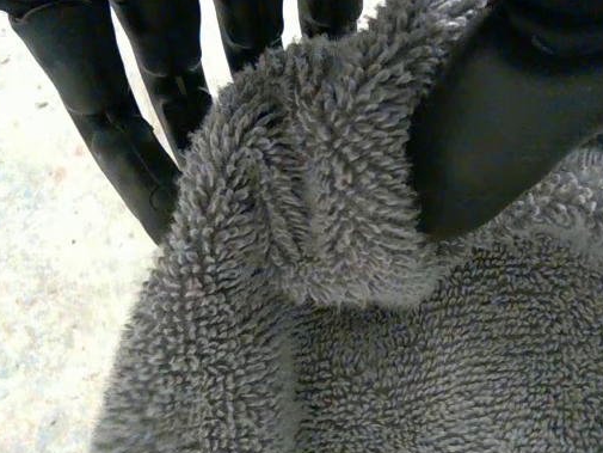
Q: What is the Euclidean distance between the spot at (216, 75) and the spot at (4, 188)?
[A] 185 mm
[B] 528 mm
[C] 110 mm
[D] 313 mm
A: [D]
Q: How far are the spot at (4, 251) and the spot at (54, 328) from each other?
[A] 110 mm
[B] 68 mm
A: [A]
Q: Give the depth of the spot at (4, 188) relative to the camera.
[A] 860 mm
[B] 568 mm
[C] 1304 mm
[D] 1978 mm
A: [B]
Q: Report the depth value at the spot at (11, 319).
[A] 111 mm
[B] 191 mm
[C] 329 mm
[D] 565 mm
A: [D]
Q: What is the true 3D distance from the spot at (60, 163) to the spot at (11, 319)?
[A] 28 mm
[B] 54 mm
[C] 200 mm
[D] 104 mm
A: [C]
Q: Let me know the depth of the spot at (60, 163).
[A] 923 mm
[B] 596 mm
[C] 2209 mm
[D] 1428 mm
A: [B]
